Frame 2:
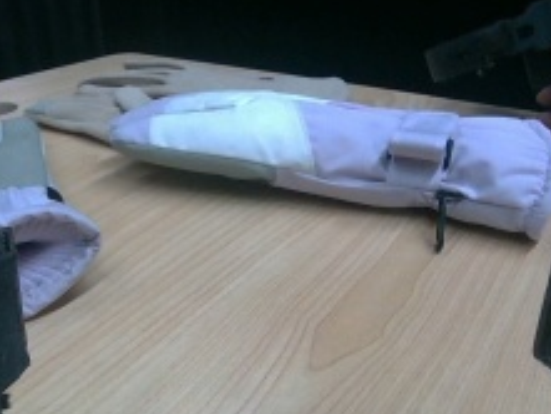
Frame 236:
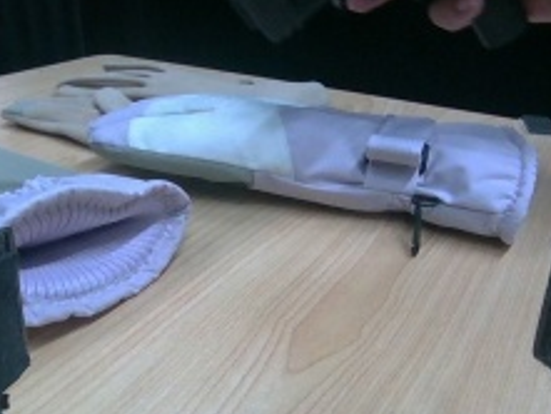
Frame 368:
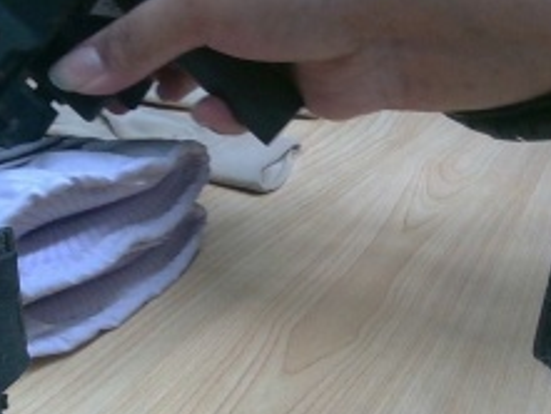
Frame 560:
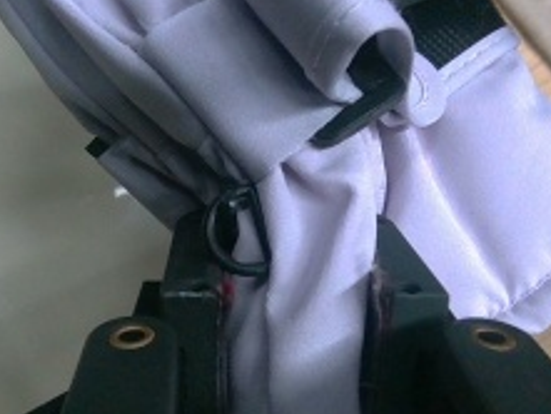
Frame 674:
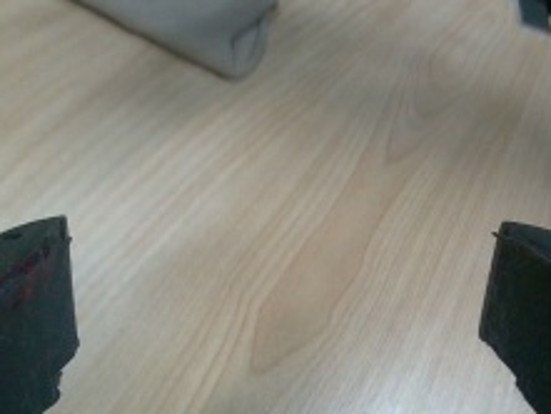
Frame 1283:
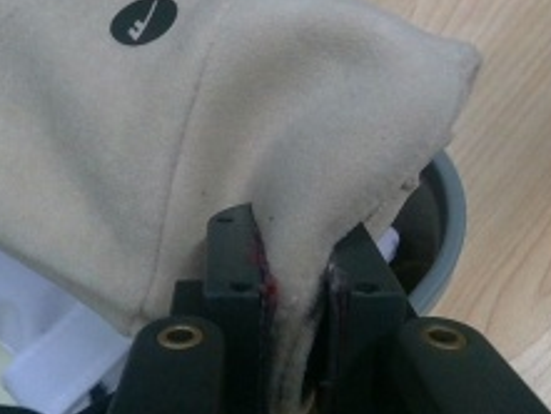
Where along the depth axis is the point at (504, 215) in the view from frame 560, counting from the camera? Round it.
Approx. 12 cm
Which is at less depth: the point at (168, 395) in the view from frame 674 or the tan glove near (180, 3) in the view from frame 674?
The point at (168, 395) in the view from frame 674
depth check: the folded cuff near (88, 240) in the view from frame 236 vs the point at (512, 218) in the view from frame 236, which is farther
The point at (512, 218) in the view from frame 236
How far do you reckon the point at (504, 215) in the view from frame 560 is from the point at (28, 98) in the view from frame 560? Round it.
Approx. 20 cm
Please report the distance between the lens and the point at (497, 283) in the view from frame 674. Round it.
Approx. 10 cm
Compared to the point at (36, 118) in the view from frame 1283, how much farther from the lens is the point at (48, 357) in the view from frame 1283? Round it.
Approx. 3 cm
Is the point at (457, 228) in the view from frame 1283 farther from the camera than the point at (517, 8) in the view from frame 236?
No
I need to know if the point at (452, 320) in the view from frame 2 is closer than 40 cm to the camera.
Yes
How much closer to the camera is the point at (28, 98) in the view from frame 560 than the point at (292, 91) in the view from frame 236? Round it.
26 cm
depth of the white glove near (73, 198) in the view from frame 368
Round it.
Approx. 19 cm
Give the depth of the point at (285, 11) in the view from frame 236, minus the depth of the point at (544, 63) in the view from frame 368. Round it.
9 cm
